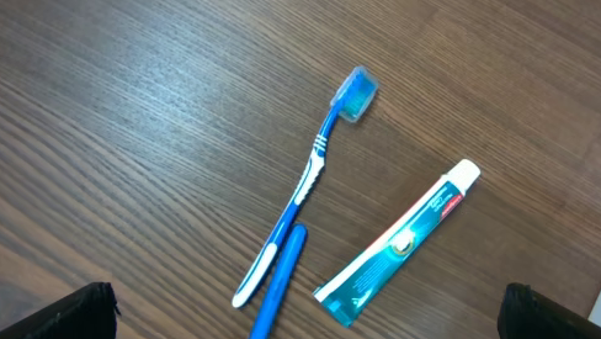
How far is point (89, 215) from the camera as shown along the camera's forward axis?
271mm

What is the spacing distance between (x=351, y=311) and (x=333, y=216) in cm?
6.6

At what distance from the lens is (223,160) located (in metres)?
0.282

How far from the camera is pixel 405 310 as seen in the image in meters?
0.284

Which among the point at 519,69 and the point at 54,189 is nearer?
the point at 54,189

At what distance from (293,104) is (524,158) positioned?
18.1 cm

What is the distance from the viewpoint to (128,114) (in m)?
0.279

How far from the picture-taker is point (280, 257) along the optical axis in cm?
27.3

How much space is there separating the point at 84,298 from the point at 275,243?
7.44 inches

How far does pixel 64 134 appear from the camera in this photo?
0.274 m

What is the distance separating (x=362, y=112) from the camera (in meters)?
0.294

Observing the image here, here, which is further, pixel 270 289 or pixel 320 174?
pixel 320 174

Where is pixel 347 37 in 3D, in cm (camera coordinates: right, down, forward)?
(3.6, -9.9, 29.8)

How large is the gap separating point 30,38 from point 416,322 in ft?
1.104

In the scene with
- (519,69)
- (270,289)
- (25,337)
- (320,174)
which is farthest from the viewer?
(519,69)

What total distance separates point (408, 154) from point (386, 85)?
5.4cm

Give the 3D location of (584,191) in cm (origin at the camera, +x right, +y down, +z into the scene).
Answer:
(22.1, 1.7, 30.4)

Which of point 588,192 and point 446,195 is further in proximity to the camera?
point 588,192

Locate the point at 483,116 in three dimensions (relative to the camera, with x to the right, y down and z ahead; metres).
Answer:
(0.140, -0.041, 0.302)

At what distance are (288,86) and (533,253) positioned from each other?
0.221 meters

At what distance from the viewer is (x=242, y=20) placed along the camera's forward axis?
0.960 feet

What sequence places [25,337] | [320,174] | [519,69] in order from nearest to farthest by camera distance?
[25,337] < [320,174] < [519,69]

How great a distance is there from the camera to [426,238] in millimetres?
290
